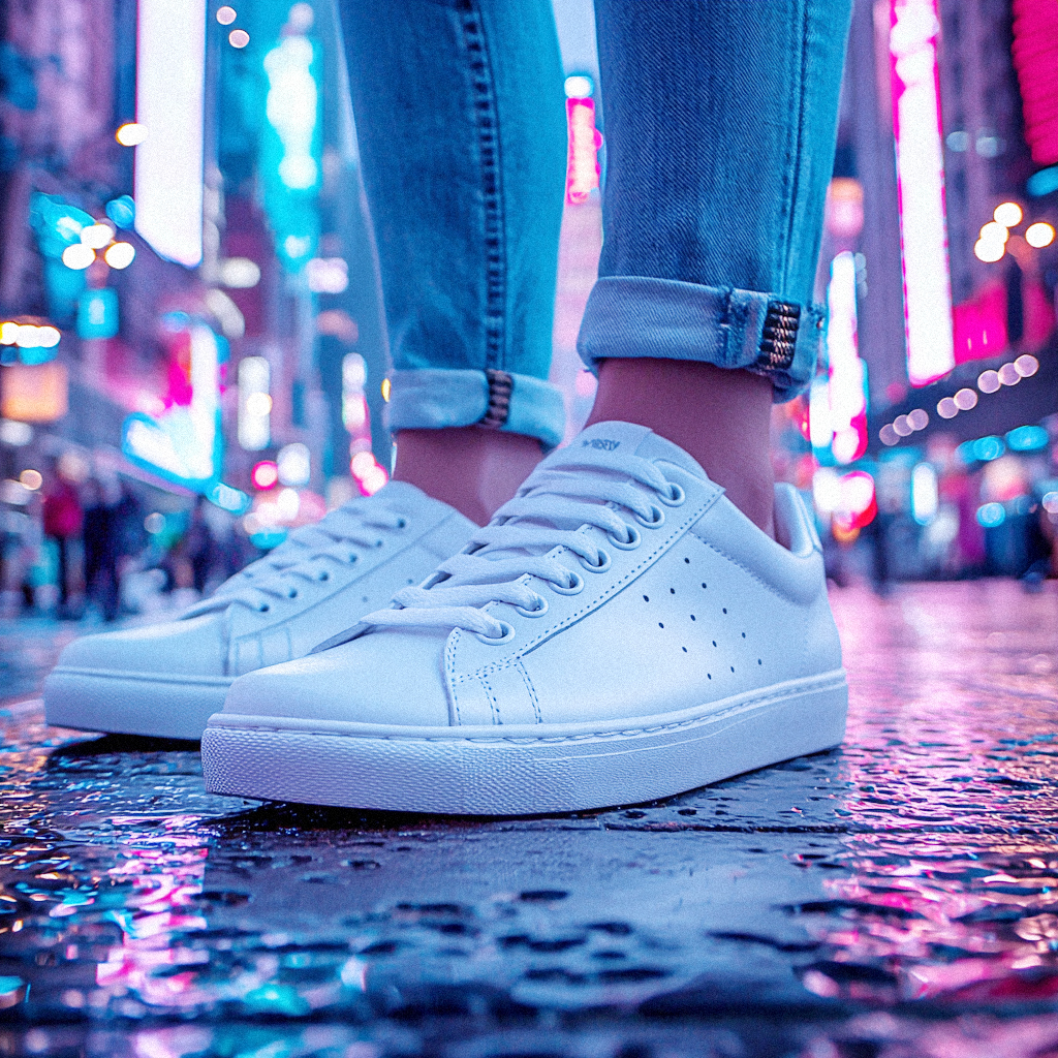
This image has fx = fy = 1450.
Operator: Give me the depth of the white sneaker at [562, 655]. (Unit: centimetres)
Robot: It's about 57 centimetres away.
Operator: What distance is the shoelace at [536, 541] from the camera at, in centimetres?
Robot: 60 centimetres, roughly.
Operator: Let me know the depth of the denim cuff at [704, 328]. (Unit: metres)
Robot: The depth is 0.62 metres.
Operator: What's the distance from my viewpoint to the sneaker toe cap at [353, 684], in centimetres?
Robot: Around 53 centimetres.
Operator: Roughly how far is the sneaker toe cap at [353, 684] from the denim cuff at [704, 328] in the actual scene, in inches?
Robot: They're about 9 inches apart.
